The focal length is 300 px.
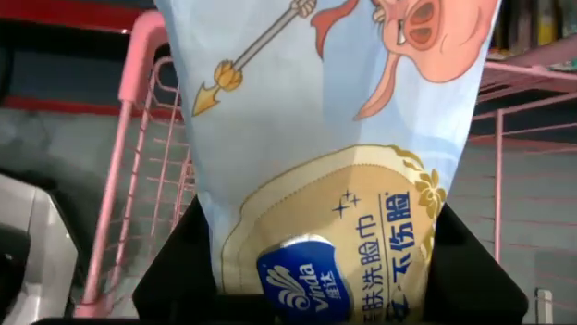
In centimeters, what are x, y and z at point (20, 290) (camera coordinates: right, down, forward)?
(-57.3, 27.3, 63.0)

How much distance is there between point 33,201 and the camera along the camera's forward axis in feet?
2.10

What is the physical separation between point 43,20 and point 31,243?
0.48 m

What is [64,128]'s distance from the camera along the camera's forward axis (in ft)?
2.79

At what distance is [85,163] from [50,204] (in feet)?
0.79

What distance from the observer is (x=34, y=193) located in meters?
0.64

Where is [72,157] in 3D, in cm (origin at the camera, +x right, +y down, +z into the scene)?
(-62.1, -1.3, 85.0)

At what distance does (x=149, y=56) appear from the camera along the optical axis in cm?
24.4

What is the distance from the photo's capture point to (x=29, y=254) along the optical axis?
25.12 inches

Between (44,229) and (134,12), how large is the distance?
1.712 feet

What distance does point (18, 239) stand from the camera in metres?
0.64

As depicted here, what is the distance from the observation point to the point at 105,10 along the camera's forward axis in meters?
0.42

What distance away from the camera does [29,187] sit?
639 millimetres

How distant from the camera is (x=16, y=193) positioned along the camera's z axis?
0.63 m

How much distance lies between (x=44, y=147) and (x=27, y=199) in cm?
26.3

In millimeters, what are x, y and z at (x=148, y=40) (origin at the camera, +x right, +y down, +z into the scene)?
(-111, -97, 237)
